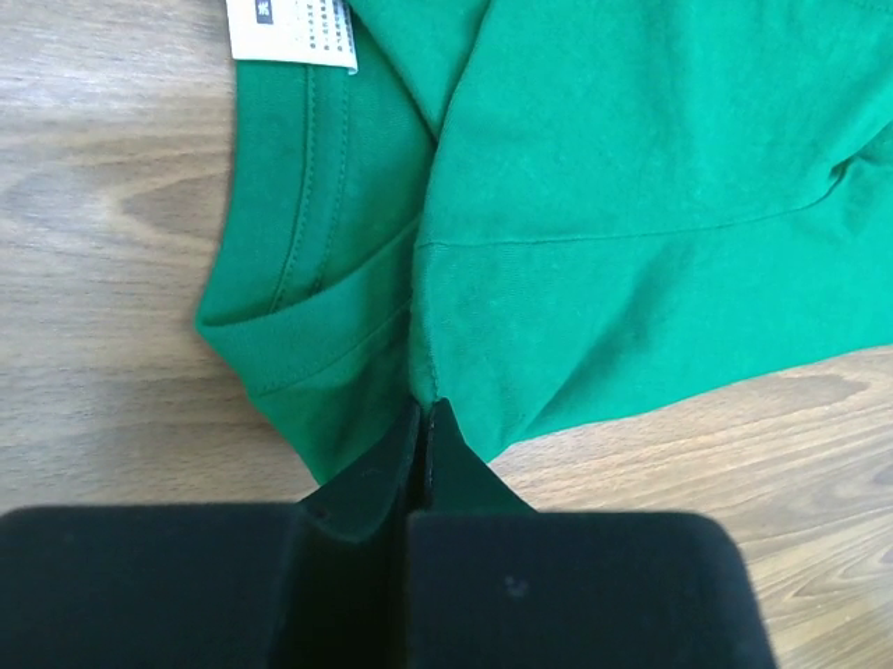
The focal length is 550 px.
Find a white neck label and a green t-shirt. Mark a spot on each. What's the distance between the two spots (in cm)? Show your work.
White neck label: at (292, 31), depth ≈ 12.9 cm
Green t-shirt: at (627, 237), depth ≈ 18.8 cm
Gap across the image ≈ 10.6 cm
Depth gap = 18.8 - 12.9 = 5.9 cm
Distance = √(gap across the image² + depth gap²) = √(10.6² + 5.9²) = 12.1 cm
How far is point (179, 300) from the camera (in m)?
0.138
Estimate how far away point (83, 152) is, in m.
0.121
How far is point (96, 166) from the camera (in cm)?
12.3
